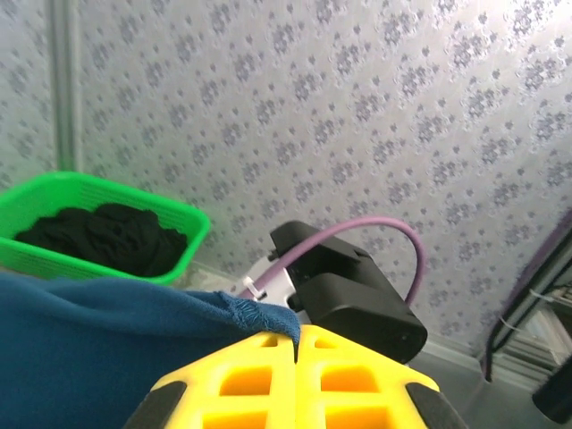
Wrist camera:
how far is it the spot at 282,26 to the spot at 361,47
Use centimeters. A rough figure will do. Around 14 cm
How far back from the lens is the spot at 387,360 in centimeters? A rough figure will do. Around 7 cm
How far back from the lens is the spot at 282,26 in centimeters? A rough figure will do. Around 59 cm
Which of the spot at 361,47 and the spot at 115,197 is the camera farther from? The spot at 115,197
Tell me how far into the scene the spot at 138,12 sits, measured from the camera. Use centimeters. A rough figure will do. Around 63 cm
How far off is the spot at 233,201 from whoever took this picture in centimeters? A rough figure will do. Around 76 cm
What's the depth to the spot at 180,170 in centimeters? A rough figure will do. Around 76 cm
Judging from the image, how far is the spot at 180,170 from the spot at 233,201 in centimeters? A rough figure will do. Around 13 cm
